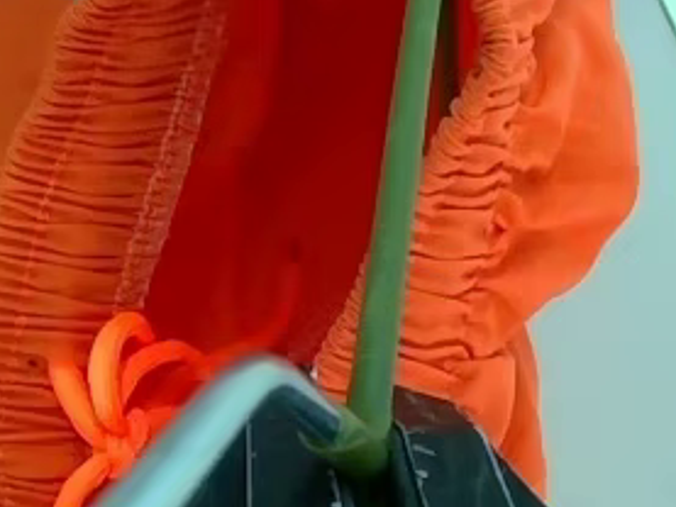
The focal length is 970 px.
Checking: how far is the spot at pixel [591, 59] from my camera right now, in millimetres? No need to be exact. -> 136
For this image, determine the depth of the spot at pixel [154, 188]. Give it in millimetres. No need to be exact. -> 156
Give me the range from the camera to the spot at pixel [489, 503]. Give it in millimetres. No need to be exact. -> 71
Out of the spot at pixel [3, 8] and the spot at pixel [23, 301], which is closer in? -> spot at pixel [23, 301]
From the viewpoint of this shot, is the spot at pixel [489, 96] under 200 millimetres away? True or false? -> True.
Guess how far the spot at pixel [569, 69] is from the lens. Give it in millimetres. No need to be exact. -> 129
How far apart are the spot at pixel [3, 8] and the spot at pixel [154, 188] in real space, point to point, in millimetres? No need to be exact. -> 162
